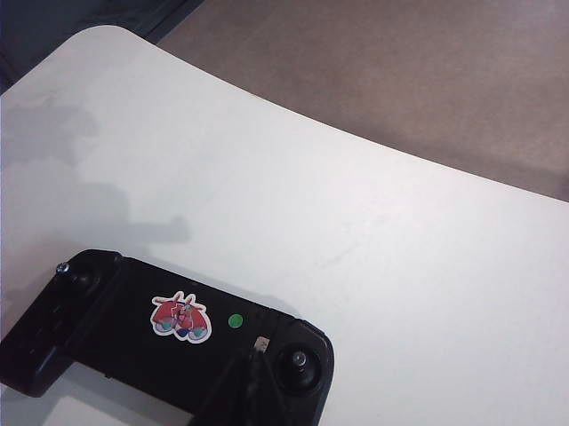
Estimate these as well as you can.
Is distance camera to the red-and-white sticker near <180, 318> smaller than 39cm? Answer: Yes.
Is distance camera to the spot at pixel <148, 69> smaller than 100cm? Answer: Yes.
Is distance camera to the spot at pixel <535, 90> smaller than 50cm? Answer: No.
Is distance camera to the spot at pixel <316, 258> smaller than 22cm? Answer: No.
Is distance camera to the spot at pixel <403, 194> smaller than 20cm? Answer: No.
Is distance camera to the spot at pixel <529, 284> smaller than 20cm? Answer: No.
Please tell me the depth of the spot at pixel <467, 29> as seen from the camera. Answer: 134.0cm.
How far does the spot at pixel <337, 98> lie from the point of view of this shot? Answer: 124.7cm.
